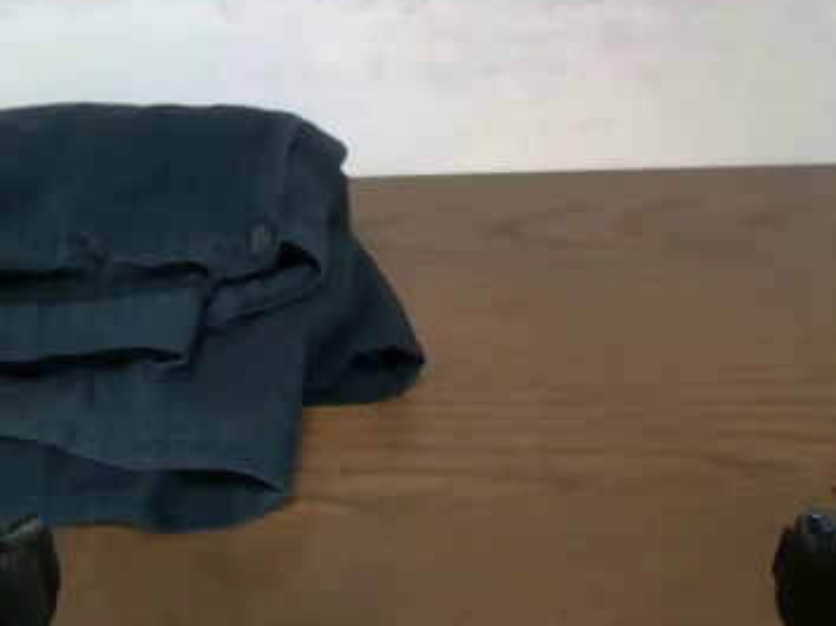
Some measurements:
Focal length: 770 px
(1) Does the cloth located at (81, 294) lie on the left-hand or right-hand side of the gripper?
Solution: left
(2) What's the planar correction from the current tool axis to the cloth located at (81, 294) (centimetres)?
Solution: left 16.2 cm; down 9.3 cm
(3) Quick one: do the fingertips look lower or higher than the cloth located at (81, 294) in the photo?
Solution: lower
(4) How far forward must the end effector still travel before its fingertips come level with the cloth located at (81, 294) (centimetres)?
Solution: 25.1 cm
